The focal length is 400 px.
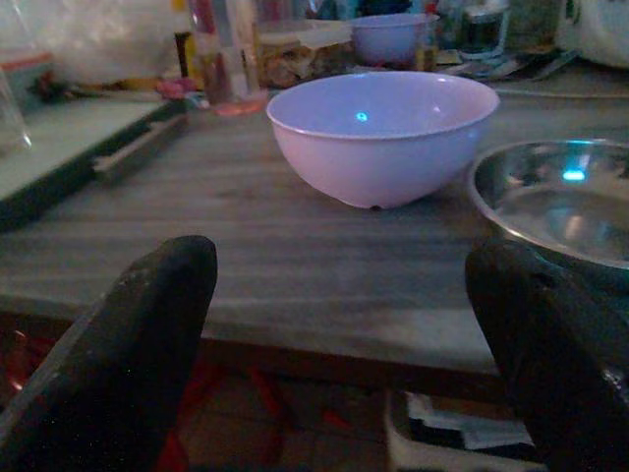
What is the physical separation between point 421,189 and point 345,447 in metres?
0.776

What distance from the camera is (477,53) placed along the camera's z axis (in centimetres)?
55.2

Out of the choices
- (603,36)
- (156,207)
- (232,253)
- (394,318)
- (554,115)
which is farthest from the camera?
(603,36)

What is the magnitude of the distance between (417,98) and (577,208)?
0.131 metres

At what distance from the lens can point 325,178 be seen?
23.1 centimetres

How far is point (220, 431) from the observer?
2.865ft

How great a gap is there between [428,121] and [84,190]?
11.30 inches

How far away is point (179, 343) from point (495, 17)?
662 mm

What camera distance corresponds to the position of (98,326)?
0.201 ft

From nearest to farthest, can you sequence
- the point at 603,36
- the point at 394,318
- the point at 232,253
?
1. the point at 394,318
2. the point at 232,253
3. the point at 603,36

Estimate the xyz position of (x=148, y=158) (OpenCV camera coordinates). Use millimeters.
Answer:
(-161, -73, 382)

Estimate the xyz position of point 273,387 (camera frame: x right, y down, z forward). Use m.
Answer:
(-0.097, 0.338, 0.884)

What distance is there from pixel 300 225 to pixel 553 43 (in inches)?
20.18

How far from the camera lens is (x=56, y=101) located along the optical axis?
50.7 centimetres

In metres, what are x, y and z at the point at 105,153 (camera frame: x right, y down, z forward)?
(-0.195, -0.075, 0.367)

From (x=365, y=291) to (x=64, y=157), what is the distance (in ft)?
0.970

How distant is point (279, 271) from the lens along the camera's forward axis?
232 millimetres

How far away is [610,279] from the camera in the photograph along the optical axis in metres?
0.170

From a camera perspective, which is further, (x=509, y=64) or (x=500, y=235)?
(x=509, y=64)

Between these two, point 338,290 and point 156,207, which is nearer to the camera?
point 338,290

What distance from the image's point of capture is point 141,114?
1.443ft

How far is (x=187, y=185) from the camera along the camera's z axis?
33.1 cm

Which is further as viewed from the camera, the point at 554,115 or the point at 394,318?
the point at 554,115
